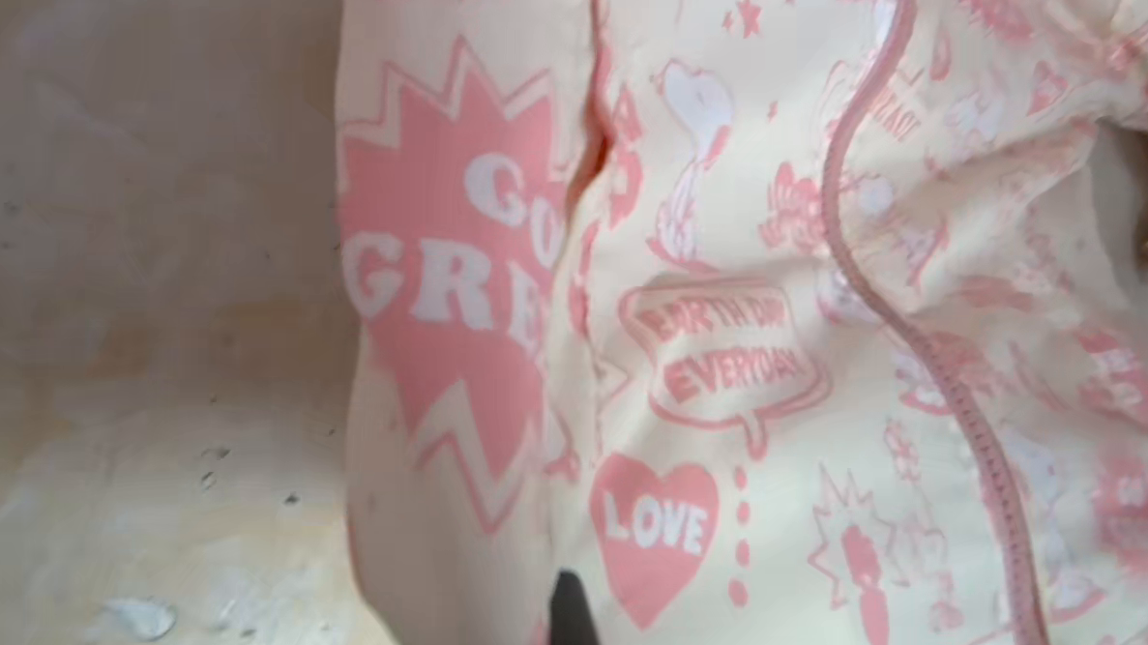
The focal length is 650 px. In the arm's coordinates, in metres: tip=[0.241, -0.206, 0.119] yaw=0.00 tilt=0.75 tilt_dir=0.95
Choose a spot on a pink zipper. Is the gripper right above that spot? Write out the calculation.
Pink zipper: at (992, 462)
Going straight down, the gripper lands at: (355, 470)
Offset right in the picture ≈ 0.188 m
Offset up in the picture ≈ -0.003 m
Picture right, in the arm's axes = (cos(yaw), sin(yaw)) = (cos(0.00), sin(0.00)) = (1.000, 0.000)
Picture up, in the arm's axes = (-sin(yaw), cos(yaw)) = (0.000, 1.000)
Move = offset right × picture right + offset up × picture up = 0.188 × (1.000, 0.000) + (-0.003) × (0.000, 1.000) = (0.188, -0.003) m
New position = tip + move = (0.241, -0.206) + (0.188, -0.003) = (0.429, -0.209) m
Distance to move = √(0.188² + (-0.003)²) = 0.188 m
Lined up (within 0.02 m)? 0.188 ≥ 0.02, so no
